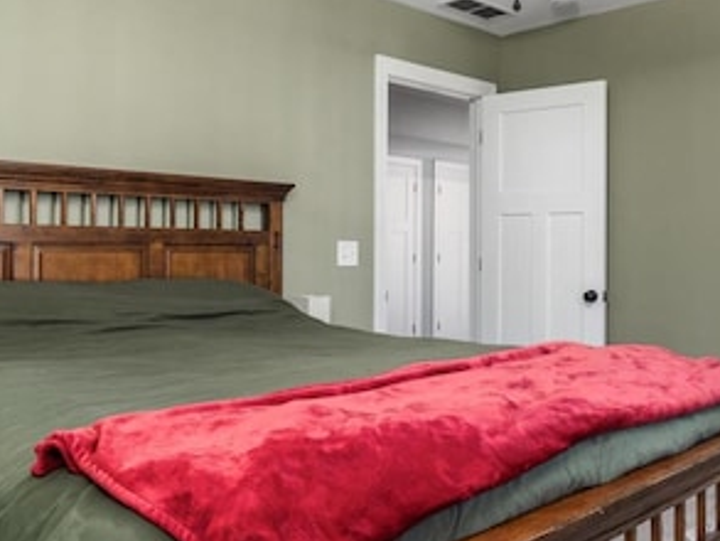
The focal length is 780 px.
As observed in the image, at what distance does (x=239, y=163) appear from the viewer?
3.50 meters

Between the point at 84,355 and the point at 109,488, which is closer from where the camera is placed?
the point at 109,488

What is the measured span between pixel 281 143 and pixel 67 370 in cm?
200

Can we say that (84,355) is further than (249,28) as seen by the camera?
No

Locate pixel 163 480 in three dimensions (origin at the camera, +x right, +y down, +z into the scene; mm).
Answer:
(-238, 259, 1011)

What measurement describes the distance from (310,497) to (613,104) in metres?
3.55

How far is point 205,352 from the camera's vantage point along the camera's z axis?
2190 millimetres

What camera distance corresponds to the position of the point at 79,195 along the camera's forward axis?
9.89 ft

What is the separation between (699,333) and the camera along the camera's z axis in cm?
369

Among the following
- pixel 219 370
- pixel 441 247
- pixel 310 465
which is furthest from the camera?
pixel 441 247

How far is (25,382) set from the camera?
5.45 feet

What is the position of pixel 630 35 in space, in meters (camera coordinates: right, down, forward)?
(1.43, -1.24, 3.93)

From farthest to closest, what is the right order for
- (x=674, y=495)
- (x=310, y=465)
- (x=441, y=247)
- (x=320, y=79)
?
(x=441, y=247) → (x=320, y=79) → (x=674, y=495) → (x=310, y=465)

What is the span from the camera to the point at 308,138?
3733mm

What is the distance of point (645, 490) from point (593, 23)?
330 cm

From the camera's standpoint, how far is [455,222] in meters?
8.55

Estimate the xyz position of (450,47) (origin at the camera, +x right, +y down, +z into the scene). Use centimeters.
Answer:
(52, -126, 432)

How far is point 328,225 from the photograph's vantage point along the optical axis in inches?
150

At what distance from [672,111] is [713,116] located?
8.9 inches

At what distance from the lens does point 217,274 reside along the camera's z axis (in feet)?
11.0

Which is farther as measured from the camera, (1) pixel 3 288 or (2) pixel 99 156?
(2) pixel 99 156

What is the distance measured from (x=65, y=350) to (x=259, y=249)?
142 cm

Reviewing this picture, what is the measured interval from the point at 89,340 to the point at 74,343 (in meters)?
0.06
